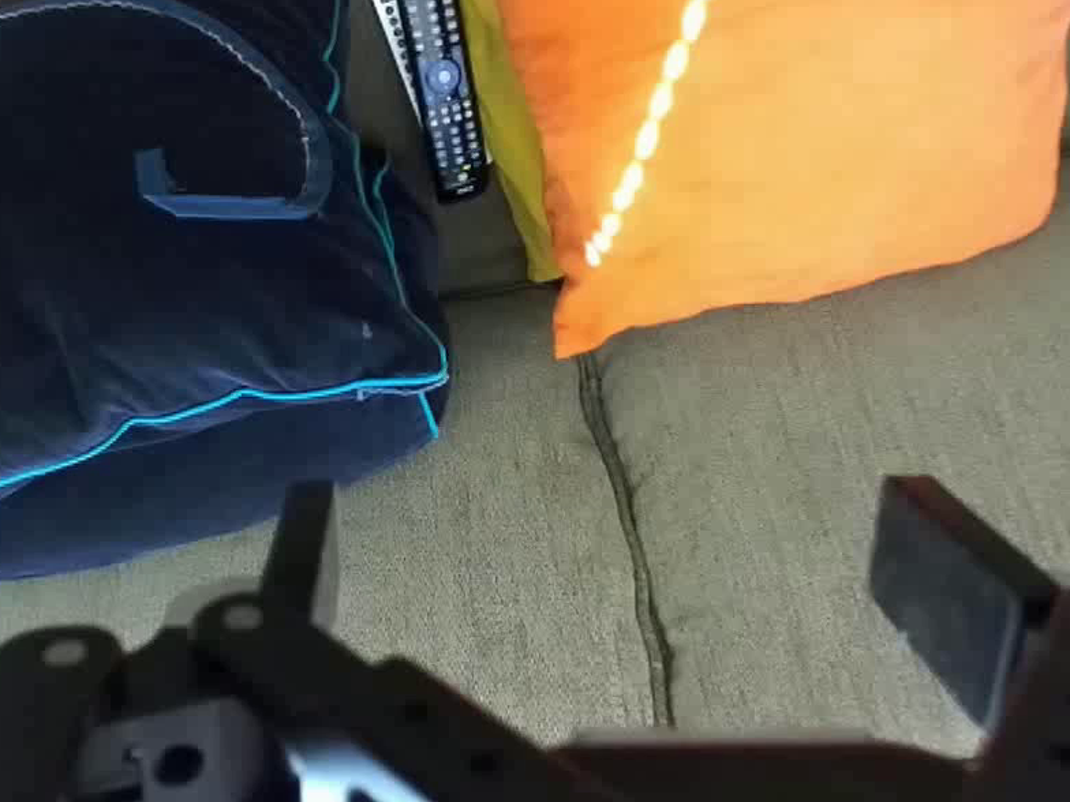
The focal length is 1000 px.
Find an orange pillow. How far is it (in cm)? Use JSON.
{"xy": [827, 92], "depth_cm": 63.1}
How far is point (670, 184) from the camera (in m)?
0.672
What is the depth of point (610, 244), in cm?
71.2
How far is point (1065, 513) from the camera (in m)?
0.630
